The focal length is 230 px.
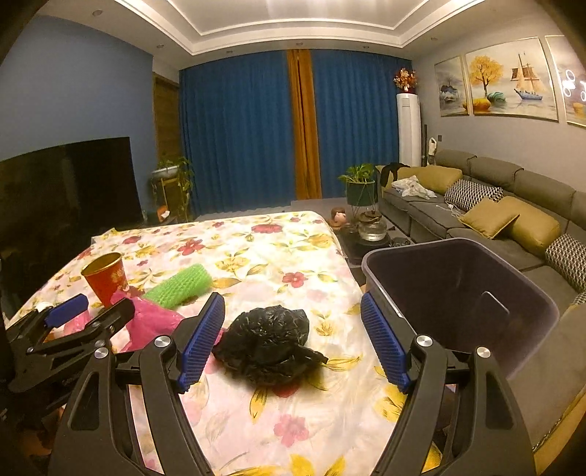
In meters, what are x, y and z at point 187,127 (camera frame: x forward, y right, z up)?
(2.899, -1.578, 1.709)

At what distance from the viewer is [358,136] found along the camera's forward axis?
301.7 cm

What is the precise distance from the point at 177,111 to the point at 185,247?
133.61 inches

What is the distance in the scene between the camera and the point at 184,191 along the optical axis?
7.349 feet

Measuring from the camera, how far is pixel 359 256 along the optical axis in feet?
3.48

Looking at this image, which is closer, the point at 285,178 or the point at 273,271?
the point at 273,271

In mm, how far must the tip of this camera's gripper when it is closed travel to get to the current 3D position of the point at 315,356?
80

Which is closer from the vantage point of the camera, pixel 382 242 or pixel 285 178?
pixel 382 242

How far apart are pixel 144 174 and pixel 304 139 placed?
218.8cm

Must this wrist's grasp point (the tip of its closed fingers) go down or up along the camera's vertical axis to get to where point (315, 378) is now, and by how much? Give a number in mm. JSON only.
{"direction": "down", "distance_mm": 95}

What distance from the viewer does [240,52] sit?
2.40 m

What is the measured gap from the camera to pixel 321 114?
114.43 inches

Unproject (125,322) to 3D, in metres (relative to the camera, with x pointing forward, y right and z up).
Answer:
(0.132, -0.127, -0.064)

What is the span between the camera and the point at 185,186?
7.423 feet

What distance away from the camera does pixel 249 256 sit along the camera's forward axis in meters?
0.43

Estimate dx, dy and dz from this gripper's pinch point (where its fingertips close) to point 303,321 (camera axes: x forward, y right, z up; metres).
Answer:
(0.086, 0.012, -0.044)

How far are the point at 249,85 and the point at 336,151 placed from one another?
1.63m

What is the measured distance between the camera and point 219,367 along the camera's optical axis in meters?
0.20

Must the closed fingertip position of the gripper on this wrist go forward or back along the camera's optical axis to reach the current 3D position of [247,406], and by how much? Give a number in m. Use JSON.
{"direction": "forward", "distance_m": 0.031}

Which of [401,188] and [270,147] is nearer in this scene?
[401,188]

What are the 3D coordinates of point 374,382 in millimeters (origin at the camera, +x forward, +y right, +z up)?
(169, 77, -131)

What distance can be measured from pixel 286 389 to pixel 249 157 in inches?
129.99

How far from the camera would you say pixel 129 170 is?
5.115 ft

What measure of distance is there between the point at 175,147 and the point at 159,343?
137.86 inches

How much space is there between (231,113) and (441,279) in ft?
11.10

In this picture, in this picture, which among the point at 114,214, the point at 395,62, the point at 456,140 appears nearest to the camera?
the point at 114,214

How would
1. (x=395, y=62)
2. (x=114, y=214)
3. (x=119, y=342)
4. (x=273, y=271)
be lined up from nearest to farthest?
(x=119, y=342), (x=273, y=271), (x=114, y=214), (x=395, y=62)
